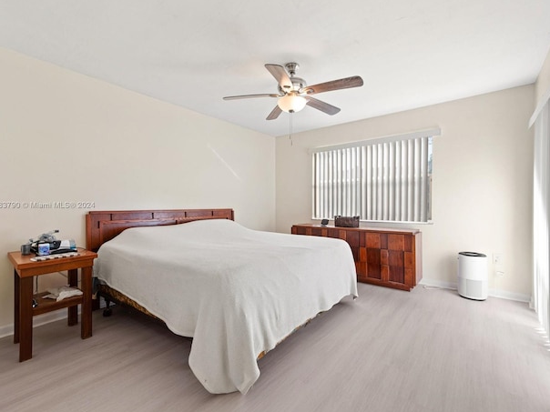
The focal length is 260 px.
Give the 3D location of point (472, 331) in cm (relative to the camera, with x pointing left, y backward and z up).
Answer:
(-180, -243, -115)

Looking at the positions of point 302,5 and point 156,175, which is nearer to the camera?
point 302,5

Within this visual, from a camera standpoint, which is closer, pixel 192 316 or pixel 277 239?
pixel 192 316

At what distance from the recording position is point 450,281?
12.0 feet

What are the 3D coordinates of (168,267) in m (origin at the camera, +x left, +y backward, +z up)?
(0.83, -2.03, -0.48)

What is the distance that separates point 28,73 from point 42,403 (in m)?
2.78

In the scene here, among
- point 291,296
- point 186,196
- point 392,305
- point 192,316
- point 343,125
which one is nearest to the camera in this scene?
point 192,316

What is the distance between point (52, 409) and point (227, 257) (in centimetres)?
134

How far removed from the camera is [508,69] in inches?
109

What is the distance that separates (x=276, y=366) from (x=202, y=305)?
0.76 m

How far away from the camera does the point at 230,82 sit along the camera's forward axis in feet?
9.69

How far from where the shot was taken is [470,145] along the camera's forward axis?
3.49 meters

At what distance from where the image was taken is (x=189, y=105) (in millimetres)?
3679

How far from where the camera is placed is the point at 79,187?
2.78m

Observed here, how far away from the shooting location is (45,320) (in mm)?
2567

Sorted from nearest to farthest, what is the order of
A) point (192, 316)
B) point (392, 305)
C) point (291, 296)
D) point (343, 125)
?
point (192, 316) → point (291, 296) → point (392, 305) → point (343, 125)

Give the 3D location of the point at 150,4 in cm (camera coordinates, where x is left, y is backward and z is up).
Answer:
(86, -179, 140)

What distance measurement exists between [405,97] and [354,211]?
1.91 meters

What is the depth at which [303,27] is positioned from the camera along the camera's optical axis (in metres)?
2.03

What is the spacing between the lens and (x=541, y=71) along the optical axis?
275 centimetres

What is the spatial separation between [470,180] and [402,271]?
4.87ft

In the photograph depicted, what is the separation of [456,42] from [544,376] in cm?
260

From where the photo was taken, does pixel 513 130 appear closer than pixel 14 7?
No
